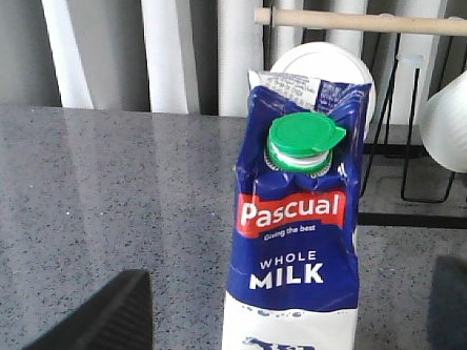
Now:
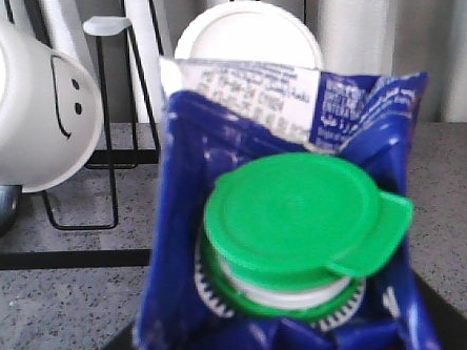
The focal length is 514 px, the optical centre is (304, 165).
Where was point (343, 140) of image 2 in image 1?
moved
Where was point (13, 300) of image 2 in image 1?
hidden
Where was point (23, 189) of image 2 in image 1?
hidden
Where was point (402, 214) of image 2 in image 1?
moved
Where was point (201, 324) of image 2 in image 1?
on the gripper
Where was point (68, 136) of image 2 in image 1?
hidden
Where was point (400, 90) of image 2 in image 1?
moved
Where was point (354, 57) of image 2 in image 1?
out of view
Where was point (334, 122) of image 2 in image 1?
moved
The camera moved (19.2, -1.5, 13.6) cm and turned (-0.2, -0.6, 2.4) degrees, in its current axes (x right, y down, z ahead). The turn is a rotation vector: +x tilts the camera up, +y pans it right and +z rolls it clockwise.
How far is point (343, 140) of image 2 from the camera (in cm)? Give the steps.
Match in image 1: it moved, so can't triangulate
Depth ≈ 10.2 cm
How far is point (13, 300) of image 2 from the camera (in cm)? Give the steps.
Match in image 1: hidden, so can't triangulate
Depth ≈ 32.0 cm
